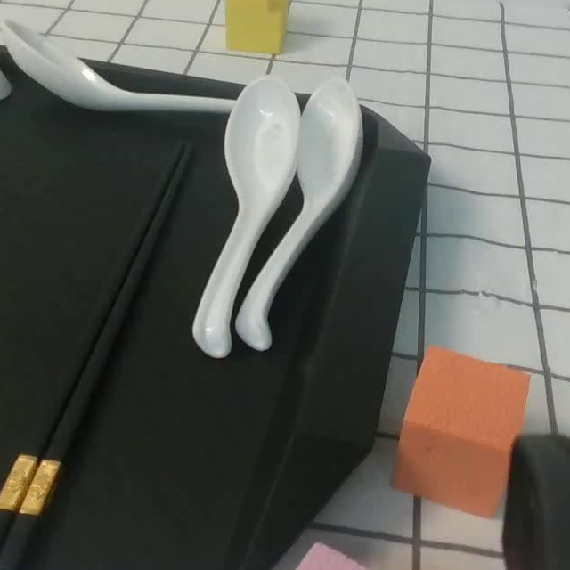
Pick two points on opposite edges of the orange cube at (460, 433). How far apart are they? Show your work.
Actual size ≈ 4.9 cm
Edges: (440, 504), (481, 361)
Apparent size = √((481 - 440)² + (504 - 361)²) = 149 px
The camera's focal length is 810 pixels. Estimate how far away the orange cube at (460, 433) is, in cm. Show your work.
Depth = focal length × actual size / apparent size = 810 × 4.9 / 149 = 26.6 cm
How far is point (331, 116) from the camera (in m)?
0.401
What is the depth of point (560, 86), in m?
0.492
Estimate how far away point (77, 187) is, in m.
0.392
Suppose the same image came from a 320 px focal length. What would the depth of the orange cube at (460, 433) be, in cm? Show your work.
Depth = focal length × actual size / apparent size = 320 × 4.9 / 149 = 10.5 cm
